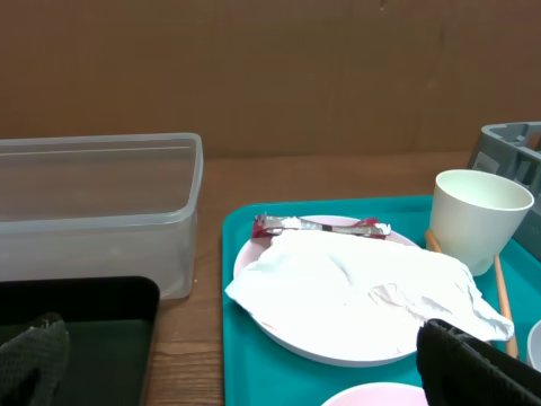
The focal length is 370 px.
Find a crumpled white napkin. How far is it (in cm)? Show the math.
Location: (356, 281)
Opposite edges: (229, 284), (513, 323)
Apparent span = sqrt((513 - 229)^2 + (323 - 284)^2) = 287 px
True span ≈ 20.8 cm
Distance from the camera = focal length * true span / apparent span = 370 * 20.8 / 287 = 26.8 cm
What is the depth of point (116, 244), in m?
0.28
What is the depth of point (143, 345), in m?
0.29
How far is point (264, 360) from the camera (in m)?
0.28
